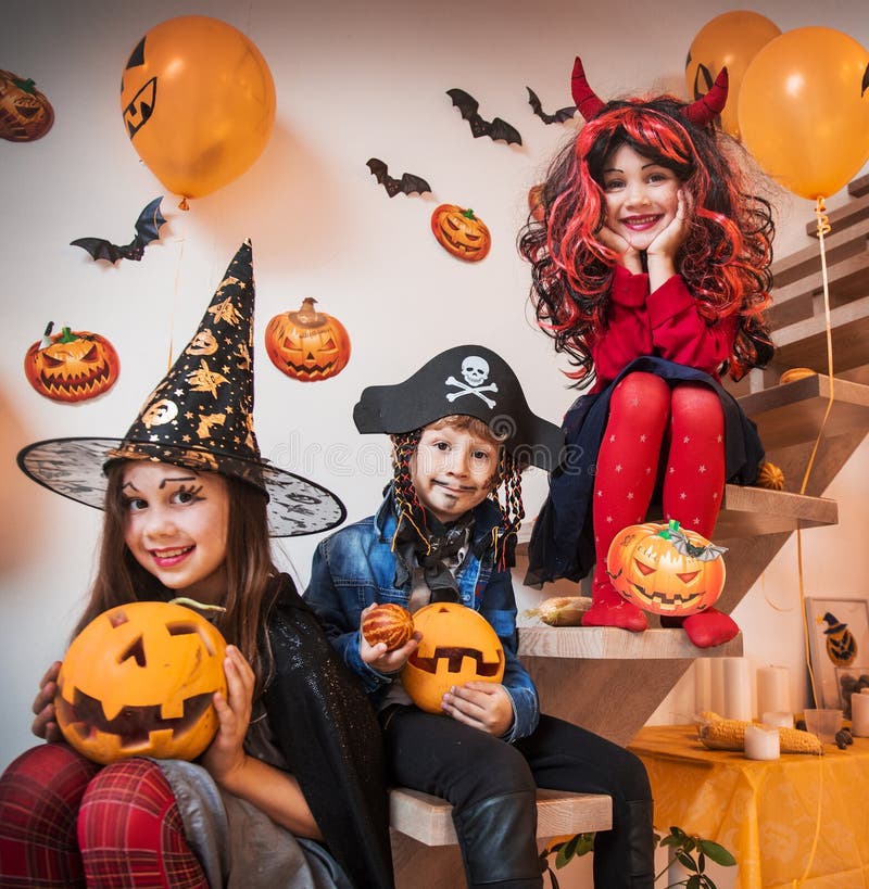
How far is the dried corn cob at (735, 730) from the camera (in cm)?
182.6
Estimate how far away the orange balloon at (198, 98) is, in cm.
147.8
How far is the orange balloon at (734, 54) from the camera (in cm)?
209.0
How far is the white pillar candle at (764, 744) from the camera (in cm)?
173.4
